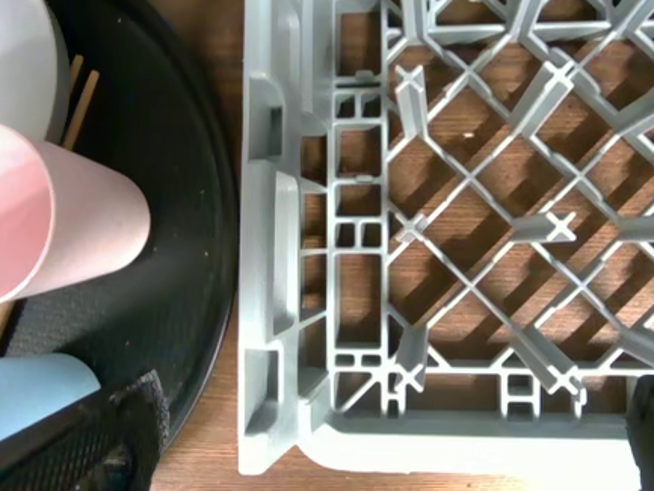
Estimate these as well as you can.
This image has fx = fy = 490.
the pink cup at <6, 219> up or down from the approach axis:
Down.
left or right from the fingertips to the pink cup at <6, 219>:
Left.
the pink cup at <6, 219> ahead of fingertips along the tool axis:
5.9 in.
